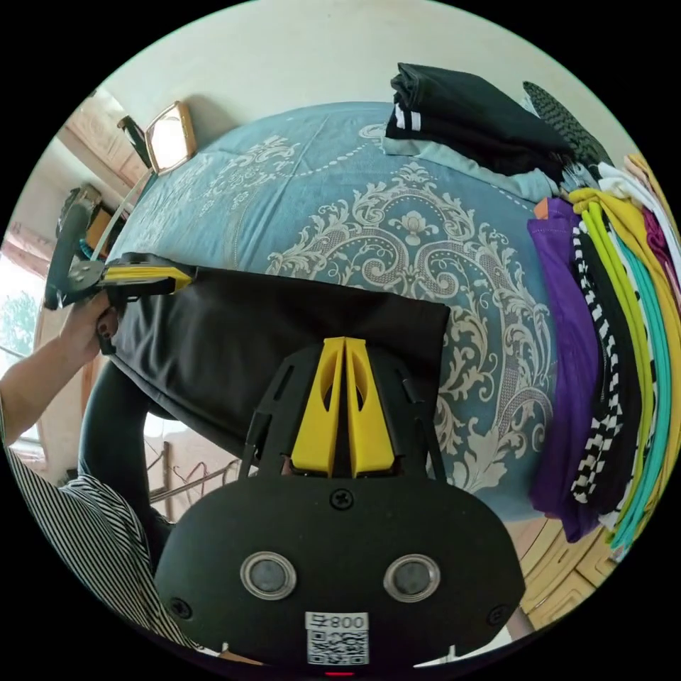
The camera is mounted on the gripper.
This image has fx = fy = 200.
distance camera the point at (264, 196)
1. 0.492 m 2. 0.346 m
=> 2
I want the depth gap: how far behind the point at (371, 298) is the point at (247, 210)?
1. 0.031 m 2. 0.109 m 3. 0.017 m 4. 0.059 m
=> 2
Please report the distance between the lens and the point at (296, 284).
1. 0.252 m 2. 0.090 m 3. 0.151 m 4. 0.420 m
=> 1
